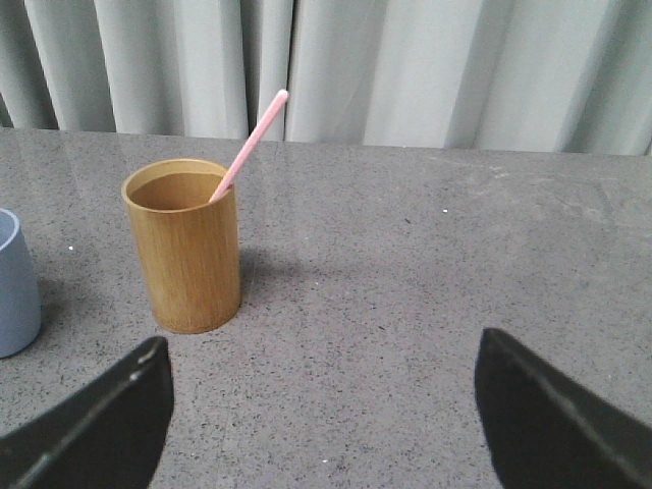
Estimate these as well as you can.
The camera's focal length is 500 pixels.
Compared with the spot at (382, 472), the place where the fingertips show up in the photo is higher.
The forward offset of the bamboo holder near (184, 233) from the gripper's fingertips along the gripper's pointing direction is 9.5 in.
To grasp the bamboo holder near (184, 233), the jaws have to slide left.
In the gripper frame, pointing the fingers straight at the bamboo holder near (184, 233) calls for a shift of 4.1 in left and 2.2 in down.
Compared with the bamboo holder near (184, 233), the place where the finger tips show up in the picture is lower.
